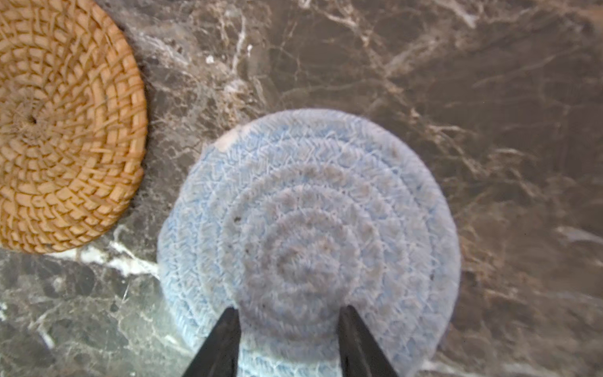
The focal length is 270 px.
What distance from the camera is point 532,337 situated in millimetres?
100

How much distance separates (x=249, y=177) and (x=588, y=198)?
0.371 feet

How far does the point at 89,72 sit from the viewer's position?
10.0 cm

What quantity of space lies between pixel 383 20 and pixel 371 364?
0.325 feet

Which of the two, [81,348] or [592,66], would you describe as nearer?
[592,66]

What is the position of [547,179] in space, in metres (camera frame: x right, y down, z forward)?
(0.082, -0.003, 0.094)

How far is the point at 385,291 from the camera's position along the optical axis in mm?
94

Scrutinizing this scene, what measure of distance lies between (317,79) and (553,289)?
106 millimetres

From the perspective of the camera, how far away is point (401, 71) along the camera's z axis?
0.307 feet

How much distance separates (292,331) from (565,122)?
0.113 meters

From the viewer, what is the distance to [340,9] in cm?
9.3

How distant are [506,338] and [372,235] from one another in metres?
0.060

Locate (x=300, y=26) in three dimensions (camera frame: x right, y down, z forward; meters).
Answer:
(0.000, -0.056, 0.095)

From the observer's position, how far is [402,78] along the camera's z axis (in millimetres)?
94

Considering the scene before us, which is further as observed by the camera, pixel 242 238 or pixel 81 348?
pixel 81 348

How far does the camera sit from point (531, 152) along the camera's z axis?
0.093m

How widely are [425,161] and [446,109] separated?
0.059ft

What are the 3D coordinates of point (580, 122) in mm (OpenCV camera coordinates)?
(91, -21, 91)

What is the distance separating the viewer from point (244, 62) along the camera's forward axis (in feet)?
0.322

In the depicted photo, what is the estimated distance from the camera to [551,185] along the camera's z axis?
0.094 metres
